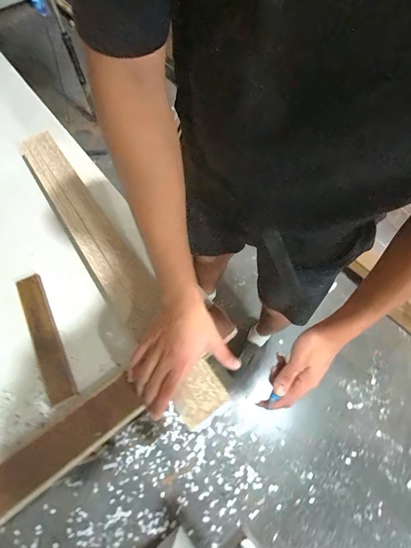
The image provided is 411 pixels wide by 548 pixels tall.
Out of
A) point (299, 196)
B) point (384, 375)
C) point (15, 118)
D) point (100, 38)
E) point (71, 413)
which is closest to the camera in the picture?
point (100, 38)

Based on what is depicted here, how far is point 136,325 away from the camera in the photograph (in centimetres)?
53.4

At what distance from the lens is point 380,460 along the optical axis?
115.7cm

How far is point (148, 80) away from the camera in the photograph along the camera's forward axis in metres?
0.332

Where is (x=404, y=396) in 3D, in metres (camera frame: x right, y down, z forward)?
(0.798, 0.491, 1.227)

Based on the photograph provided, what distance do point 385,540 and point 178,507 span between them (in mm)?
732

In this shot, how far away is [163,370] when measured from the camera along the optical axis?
44.9 centimetres

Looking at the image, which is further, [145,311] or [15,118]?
[15,118]

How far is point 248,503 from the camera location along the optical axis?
1115 millimetres

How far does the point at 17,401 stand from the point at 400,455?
4.305 ft

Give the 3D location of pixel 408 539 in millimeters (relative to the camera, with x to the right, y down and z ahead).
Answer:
(704, 924, 1065)

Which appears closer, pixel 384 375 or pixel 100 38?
pixel 100 38

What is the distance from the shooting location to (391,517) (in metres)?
1.092

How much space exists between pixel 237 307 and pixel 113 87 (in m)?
1.214

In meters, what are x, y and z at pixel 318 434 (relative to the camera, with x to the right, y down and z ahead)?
(0.444, 0.631, 1.202)

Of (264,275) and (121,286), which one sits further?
(264,275)

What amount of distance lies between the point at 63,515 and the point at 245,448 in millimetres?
715

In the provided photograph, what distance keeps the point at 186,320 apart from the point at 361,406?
44.02 inches

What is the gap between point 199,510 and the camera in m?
1.105

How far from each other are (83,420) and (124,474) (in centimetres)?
83.2

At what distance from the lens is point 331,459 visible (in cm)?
115.8

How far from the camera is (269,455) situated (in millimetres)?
1184

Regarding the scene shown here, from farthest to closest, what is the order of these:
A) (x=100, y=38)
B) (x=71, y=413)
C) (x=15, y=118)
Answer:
(x=15, y=118) → (x=71, y=413) → (x=100, y=38)
